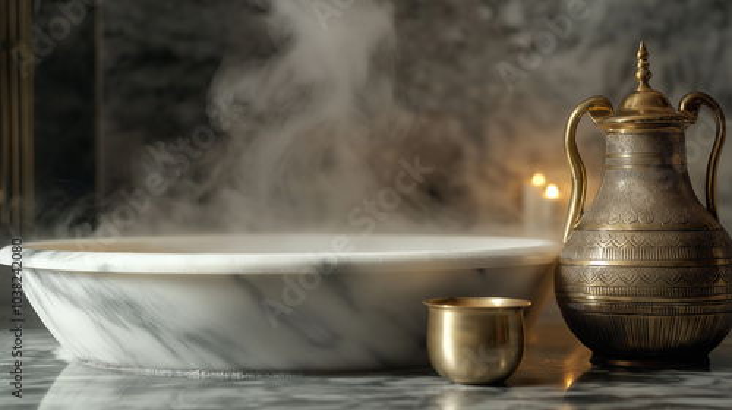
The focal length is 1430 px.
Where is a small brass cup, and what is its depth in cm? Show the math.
Position in the image: (476, 337)
Endpoints: (428, 338), (523, 336)
Span in the image = √((523 − 428)² + (338 − 336)²) = 95 px
Real span ≈ 7.5 cm
Depth = focal length × real span ÷ span in the image = 1430 × 7.5 ÷ 95 = 112.9 cm
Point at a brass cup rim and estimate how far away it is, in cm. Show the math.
Position in the image: (477, 303)
Endpoints: (422, 303), (530, 303)
Span in the image = 530 − 422 = 108 px
Real span ≈ 8.9 cm
Depth = focal length × real span ÷ span in the image = 1430 × 8.9 ÷ 108 = 117.8 cm
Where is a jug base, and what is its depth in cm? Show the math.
Position in the image: (653, 362)
Endpoints: (590, 362), (707, 363)
Span in the image = √((707 − 590)² + (363 − 362)²) = 117 px
Real span ≈ 10.1 cm
Depth = focal length × real span ÷ span in the image = 1430 × 10.1 ÷ 117 = 123.4 cm
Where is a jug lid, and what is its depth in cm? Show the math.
Position in the image: (644, 106)
Endpoints: (641, 41), (646, 129)
Span in the image = √((646 − 641)² + (129 − 41)²) = 88 px
Real span ≈ 7.7 cm
Depth = focal length × real span ÷ span in the image = 1430 × 7.7 ÷ 88 = 125.1 cm
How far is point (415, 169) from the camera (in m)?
1.69
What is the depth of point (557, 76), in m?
1.66
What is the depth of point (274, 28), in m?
1.71
